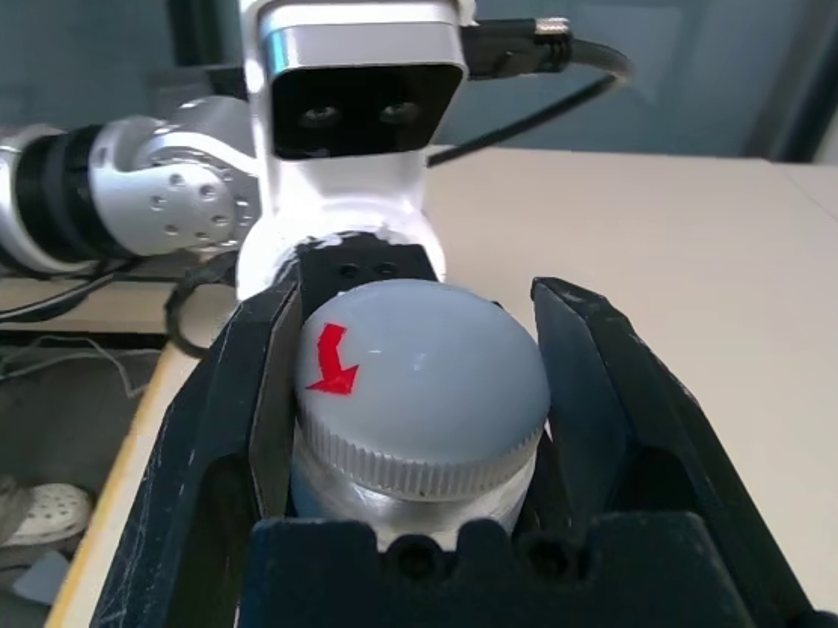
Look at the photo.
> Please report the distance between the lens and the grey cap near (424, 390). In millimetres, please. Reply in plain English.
The grey cap near (424, 390) lies at roughly 106 mm from the camera.
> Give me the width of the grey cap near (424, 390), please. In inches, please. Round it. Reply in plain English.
The real width of the grey cap near (424, 390) is roughly 2 in.
